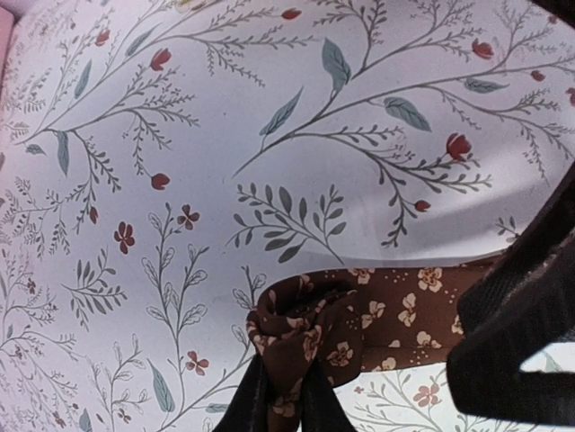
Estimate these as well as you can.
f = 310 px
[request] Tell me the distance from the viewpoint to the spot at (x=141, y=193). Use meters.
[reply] 0.15 metres
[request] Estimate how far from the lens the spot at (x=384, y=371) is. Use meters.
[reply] 0.12 metres
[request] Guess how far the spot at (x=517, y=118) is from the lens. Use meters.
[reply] 0.11 metres
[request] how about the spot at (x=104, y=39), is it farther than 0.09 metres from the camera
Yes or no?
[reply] yes
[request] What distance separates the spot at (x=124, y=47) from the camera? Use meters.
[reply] 0.17 metres
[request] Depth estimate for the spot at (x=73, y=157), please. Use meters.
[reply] 0.17 metres
